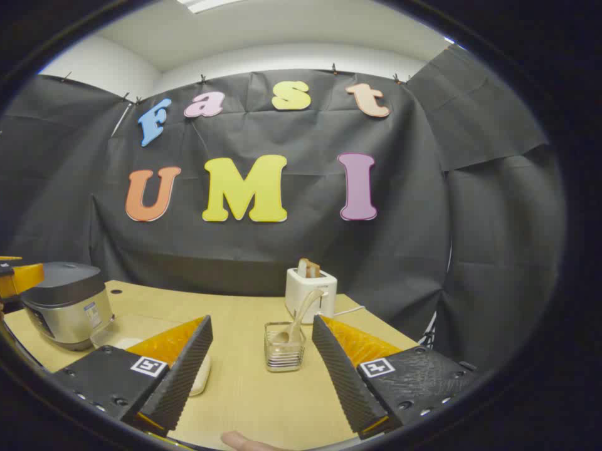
Guess how far the spot at pixel <335, 264> is from the lens. Report lengths in cm.
=> 82.6 cm
How far into the scene is the spot at pixel <399, 182>, counting from the camera? Report lengths in cm.
=> 82.1 cm
Estimate the real-world distance between the spot at pixel <173, 116> and the spot at pixel <165, 233>. Report lengths in cm.
=> 69.2 cm
For this image, determine the depth of the spot at pixel <165, 233>. Report lengths in cm.
=> 73.7 cm
depth check: the spot at pixel <173, 116> vs the spot at pixel <88, 225>, which is farther
=> The spot at pixel <173, 116>
How far is the spot at pixel <300, 131> from me, looking through this camera? Report lengths in cm.
=> 84.5 cm
What is the true 3D distance from the spot at pixel <88, 225> to the spot at pixel <335, 264>? Report lengths in cm.
=> 116.8 cm
